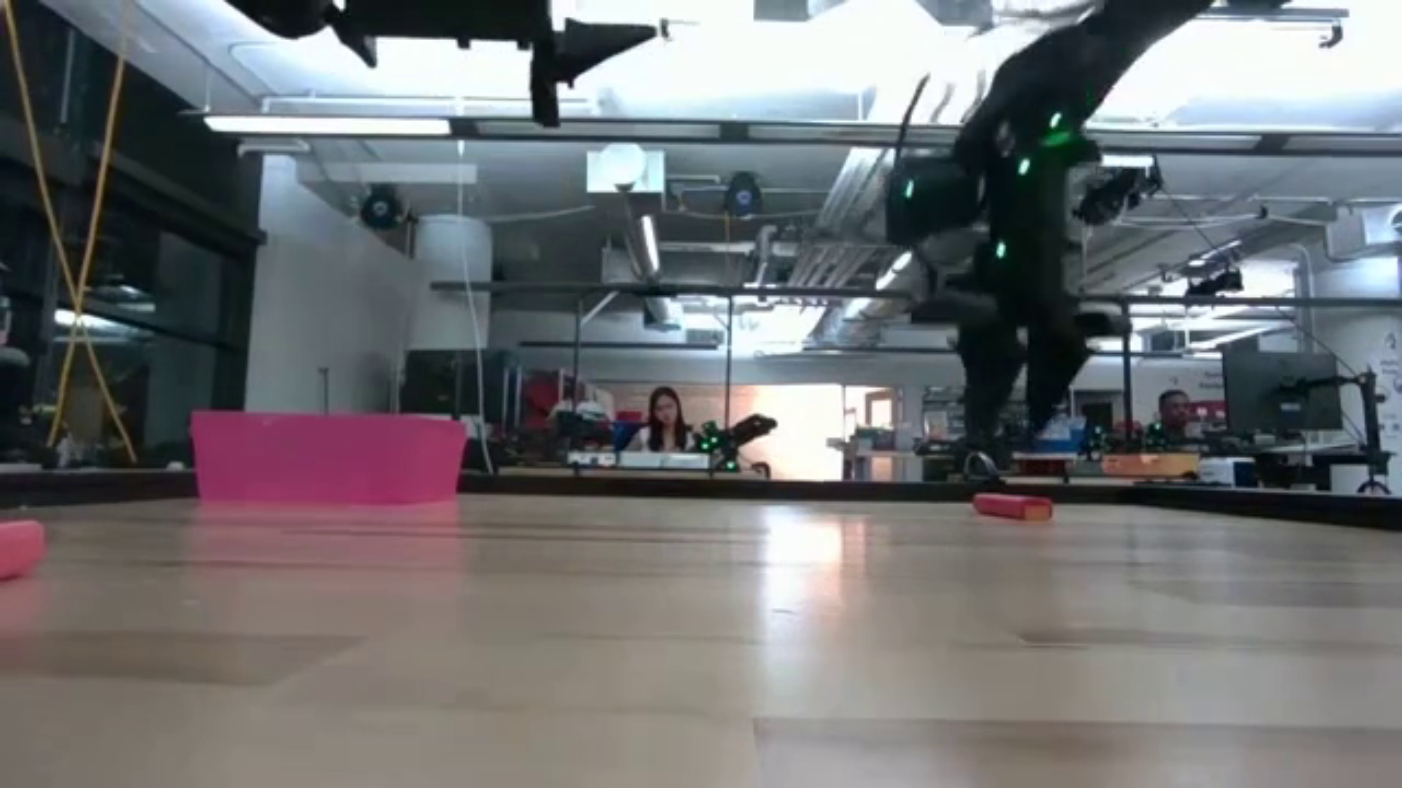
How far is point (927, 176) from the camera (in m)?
0.553
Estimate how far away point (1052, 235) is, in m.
0.509
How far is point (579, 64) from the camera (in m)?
0.533
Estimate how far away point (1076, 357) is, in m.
0.527
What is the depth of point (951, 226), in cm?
55.6
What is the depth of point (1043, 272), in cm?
50.9
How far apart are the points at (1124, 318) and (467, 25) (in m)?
0.524
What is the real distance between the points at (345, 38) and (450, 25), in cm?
7.1
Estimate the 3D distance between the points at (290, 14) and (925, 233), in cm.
47.8
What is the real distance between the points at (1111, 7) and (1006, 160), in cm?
12.0
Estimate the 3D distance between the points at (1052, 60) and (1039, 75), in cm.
1.5
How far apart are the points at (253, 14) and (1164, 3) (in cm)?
61.0
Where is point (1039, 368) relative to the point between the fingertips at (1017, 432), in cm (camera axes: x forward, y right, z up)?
1.0, 2.1, 4.8
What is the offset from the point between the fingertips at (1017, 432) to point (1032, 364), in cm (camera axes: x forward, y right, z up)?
1.6, 1.9, 5.2
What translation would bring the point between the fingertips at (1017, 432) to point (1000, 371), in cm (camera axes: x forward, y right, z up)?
-2.9, -2.5, 4.5
